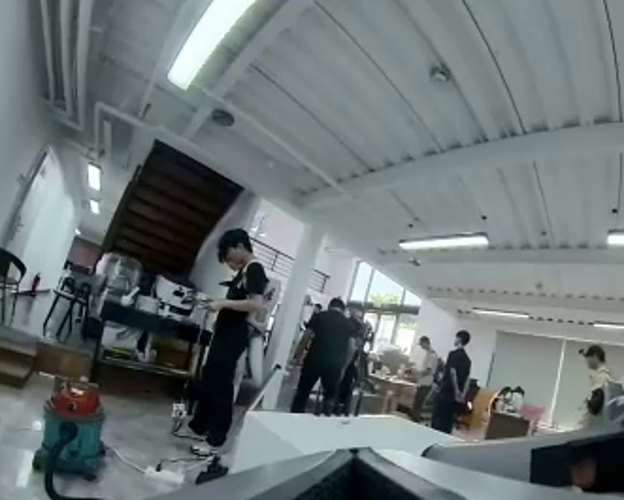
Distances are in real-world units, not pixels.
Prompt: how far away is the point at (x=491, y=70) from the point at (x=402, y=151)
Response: Looks like 1.13 meters.

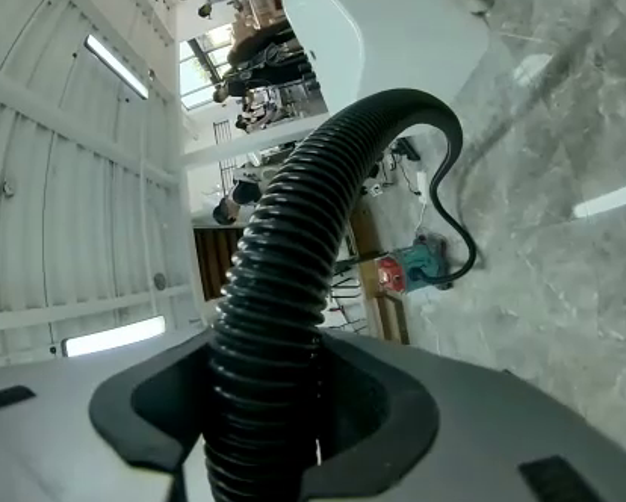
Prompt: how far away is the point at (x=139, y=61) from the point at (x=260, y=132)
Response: Looks like 2.24 meters.

